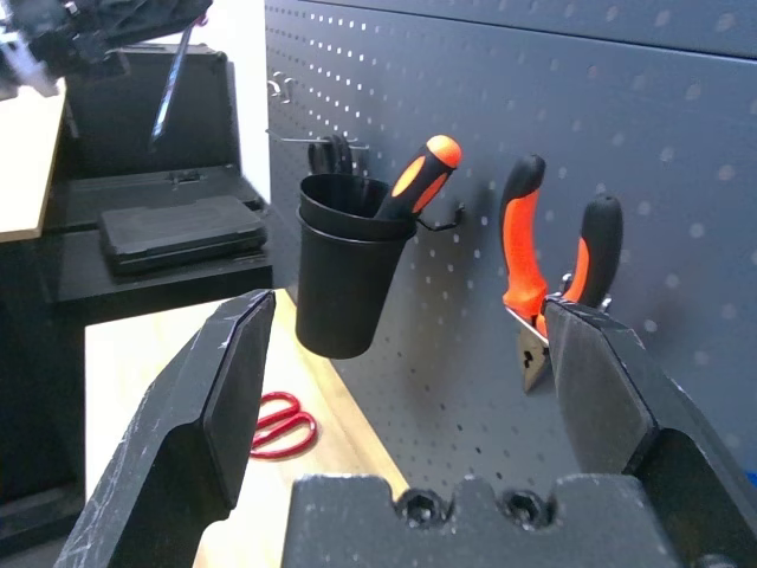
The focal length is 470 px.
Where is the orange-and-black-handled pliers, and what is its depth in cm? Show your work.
Pixel: (438, 159)
Edges: (392, 218), (452, 139)
Apparent span = √((452 - 392)² + (218 - 139)²) = 99 px
Actual span ≈ 5.9 cm
Depth = focal length × actual span / apparent span = 470 × 5.9 / 99 = 28.0 cm
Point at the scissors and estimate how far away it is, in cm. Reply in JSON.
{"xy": [290, 417], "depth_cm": 54.3}
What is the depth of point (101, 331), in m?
0.640
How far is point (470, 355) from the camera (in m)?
0.346
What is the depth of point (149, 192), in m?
1.348
